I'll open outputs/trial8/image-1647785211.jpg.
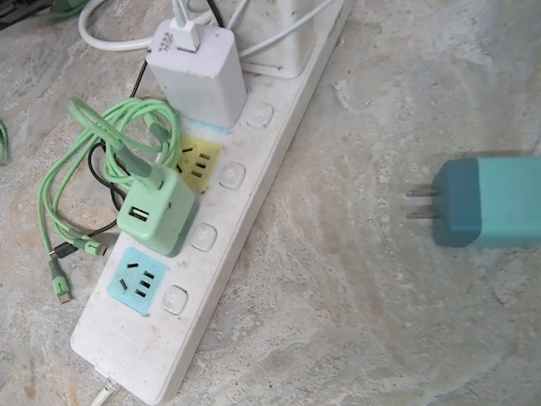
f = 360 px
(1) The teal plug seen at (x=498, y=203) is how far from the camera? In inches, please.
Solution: The camera is 8.7 inches from the teal plug seen at (x=498, y=203).
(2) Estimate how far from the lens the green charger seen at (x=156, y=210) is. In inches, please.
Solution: 7.4 inches.
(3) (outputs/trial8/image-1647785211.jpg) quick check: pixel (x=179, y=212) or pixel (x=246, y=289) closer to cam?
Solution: pixel (x=179, y=212)
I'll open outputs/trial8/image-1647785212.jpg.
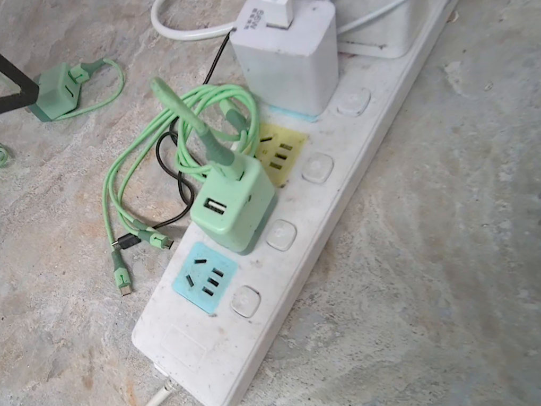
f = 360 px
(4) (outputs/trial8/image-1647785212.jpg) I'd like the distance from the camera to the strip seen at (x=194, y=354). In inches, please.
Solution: It's roughly 8.0 inches from the lens.
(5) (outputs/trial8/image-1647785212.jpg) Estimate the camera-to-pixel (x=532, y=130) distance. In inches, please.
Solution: 9.6 inches or so.
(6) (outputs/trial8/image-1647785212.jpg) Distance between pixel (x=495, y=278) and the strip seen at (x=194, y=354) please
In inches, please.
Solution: Roughly 6.4 inches.
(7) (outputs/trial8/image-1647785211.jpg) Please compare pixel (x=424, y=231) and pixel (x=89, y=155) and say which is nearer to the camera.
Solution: Pixel (x=424, y=231), I think.
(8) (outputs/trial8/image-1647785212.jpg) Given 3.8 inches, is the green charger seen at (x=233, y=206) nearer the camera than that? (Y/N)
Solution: N
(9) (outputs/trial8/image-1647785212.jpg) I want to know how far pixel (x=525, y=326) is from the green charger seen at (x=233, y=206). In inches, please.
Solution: My estimate is 6.0 inches.
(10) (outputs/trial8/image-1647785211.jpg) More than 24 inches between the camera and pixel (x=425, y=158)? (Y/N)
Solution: N
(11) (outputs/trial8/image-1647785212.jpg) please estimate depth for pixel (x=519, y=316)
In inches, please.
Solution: 8.3 inches, roughly.
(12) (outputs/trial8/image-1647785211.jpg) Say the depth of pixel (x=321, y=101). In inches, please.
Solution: Its depth is about 11.3 inches.
